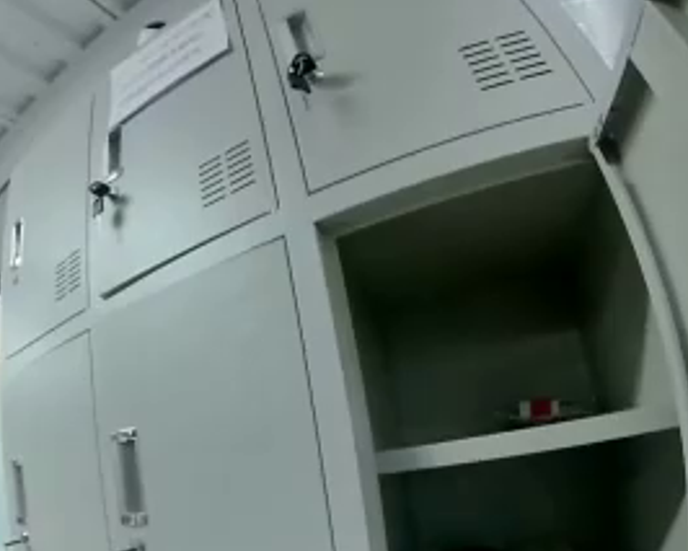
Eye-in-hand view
- Distance of pixel x=280, y=272 from the lens?
- About 14.5 inches
- How far away from the viewer does pixel x=303, y=288 sit?
- About 13.9 inches
- How far is pixel x=156, y=169 from where the picture was taken?
- About 19.0 inches
- Which is nearest the camera out of pixel x=557, y=430 and pixel x=531, y=311?
- Pixel x=557, y=430
- What depth would a depth sensor at the camera report for pixel x=404, y=464?
- About 12.8 inches
- Camera distance of pixel x=585, y=138?
- About 12.7 inches
